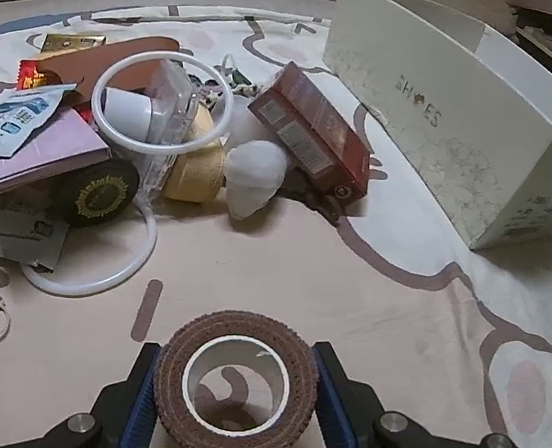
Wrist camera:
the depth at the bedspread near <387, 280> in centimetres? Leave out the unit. 20.1
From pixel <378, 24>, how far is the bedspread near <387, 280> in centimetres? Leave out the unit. 24.8
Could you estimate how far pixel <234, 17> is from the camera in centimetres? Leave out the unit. 39.8
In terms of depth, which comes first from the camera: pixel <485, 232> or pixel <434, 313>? pixel <434, 313>
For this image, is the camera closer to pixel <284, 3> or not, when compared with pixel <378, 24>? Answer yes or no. No.
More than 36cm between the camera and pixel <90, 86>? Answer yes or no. No.
